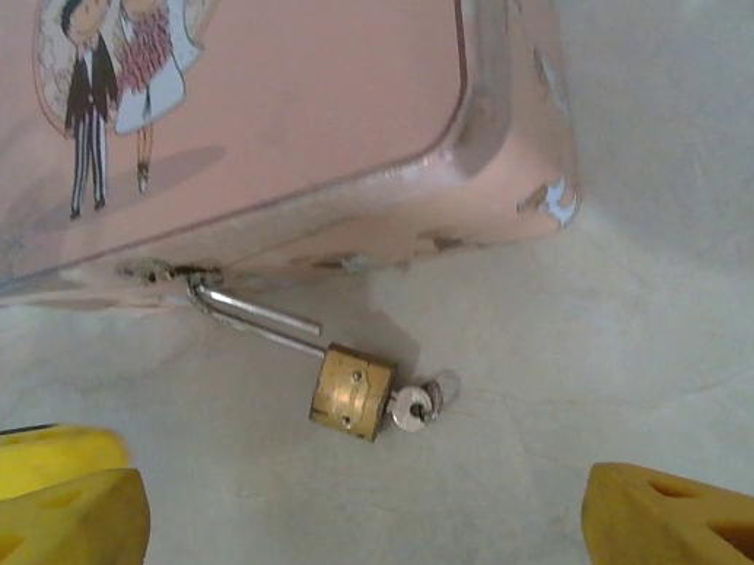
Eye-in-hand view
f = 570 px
### How far to go forward till I'm level with the pink tin at (232, 91)? Tell me briefly.
Roughly 0.095m ahead of the tips.

### Is the gripper more to the left than the pink tin at (232, 91) is?
no

### How far is the fingertip position from the small key at (414, 403)? Tell me briefly.
That's about 0.114m.

### fingertips to the padlock at (349, 391), forward component along the gripper's pointing direction only? Tell me briefly.
About 0.100m.

### Is the robot's tool lined up with the padlock at (349, 391), allowing 0.04m of error?
no

